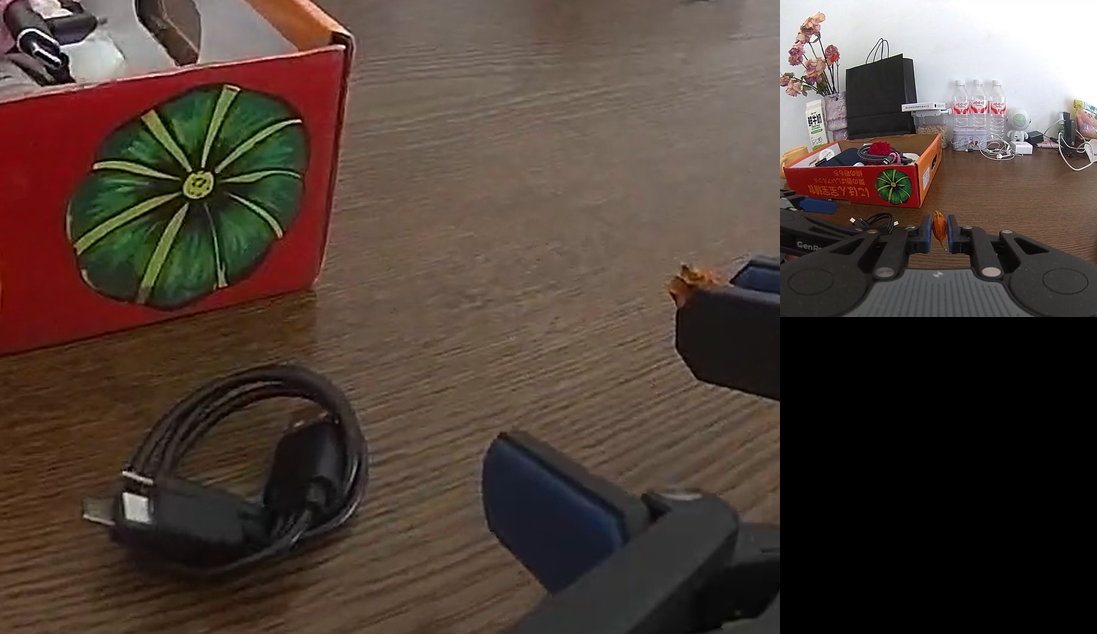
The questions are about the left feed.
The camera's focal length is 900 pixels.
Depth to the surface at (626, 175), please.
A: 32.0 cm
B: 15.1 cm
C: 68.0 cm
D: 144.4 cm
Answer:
A
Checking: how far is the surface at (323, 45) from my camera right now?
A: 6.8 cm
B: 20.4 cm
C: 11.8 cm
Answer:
B
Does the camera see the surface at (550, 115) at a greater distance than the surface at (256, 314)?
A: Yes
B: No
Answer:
A
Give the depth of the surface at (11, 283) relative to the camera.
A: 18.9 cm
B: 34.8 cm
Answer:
A
